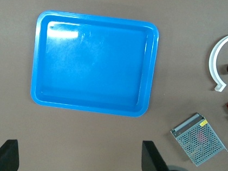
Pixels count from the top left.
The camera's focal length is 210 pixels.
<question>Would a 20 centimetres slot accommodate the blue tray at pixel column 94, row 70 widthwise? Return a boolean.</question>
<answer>False</answer>
